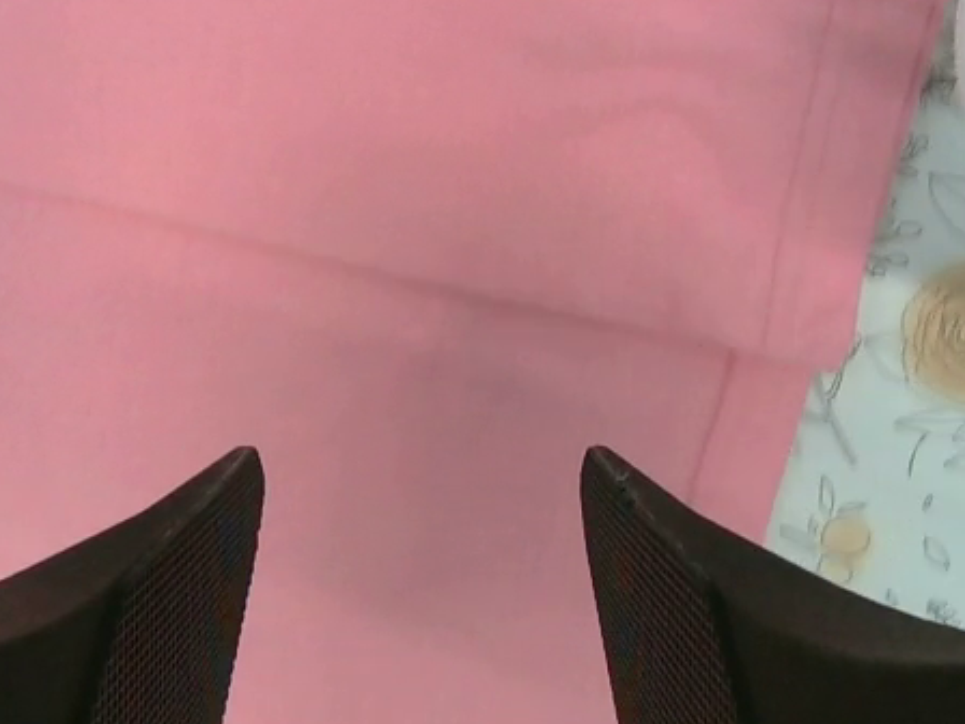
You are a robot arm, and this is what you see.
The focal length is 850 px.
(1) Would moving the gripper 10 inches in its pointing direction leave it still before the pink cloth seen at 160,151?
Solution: no
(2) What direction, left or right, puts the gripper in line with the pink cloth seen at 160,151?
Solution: Left, no doubt.
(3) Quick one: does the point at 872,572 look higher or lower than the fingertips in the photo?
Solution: In the photo, the point at 872,572 appears lower than the fingertips.
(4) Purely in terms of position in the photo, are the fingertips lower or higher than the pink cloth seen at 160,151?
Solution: In the photo, the fingertips appear lower than the pink cloth seen at 160,151.
